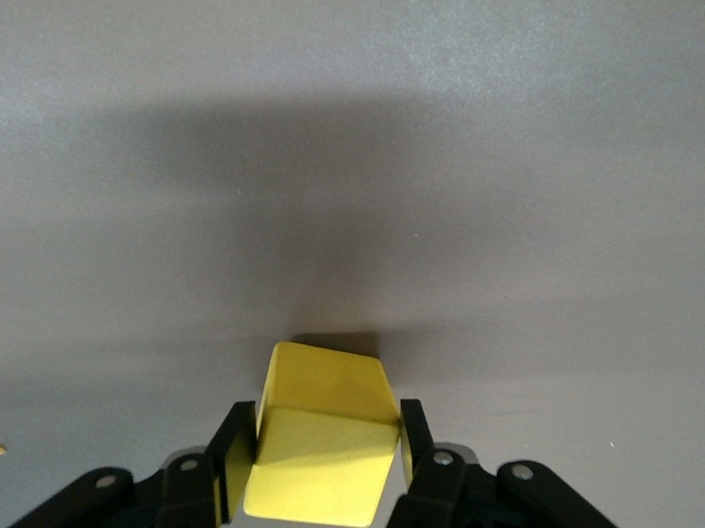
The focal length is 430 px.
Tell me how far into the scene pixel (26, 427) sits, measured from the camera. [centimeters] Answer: 21.2
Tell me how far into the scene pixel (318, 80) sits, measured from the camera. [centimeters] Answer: 15.0
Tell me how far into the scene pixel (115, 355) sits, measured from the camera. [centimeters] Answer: 19.5
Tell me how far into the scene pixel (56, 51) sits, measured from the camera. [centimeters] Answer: 15.0
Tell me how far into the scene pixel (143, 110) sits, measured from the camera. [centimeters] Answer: 15.6
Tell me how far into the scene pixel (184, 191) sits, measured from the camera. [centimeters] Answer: 16.6
